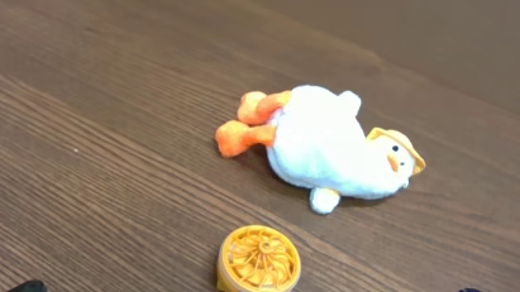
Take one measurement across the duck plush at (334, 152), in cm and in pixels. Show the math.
Real size ≈ 15.2 cm
Endpoints: (243, 97), (397, 191)
Size in the image = √((397 − 243)² + (191 − 97)²) = 180 px
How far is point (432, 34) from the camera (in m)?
0.547
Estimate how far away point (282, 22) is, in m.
0.592
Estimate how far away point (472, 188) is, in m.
0.406
